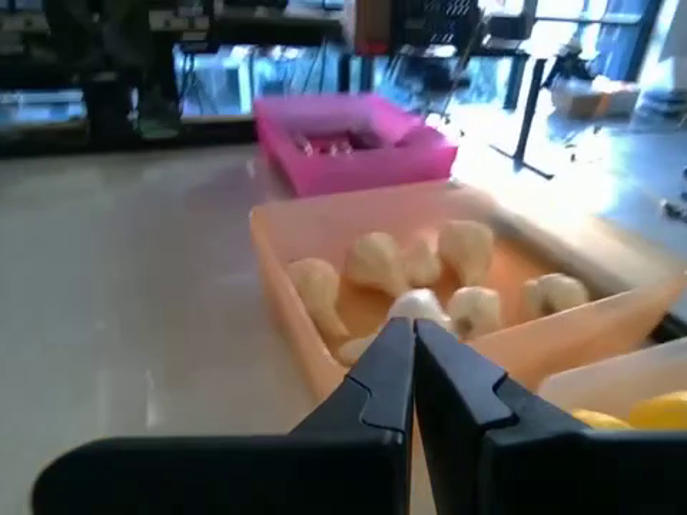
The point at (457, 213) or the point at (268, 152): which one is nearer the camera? The point at (457, 213)
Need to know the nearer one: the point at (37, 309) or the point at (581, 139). The point at (37, 309)
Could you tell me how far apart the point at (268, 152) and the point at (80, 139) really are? Approx. 9.7 in
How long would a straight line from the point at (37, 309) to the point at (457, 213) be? Approx. 13.3 in
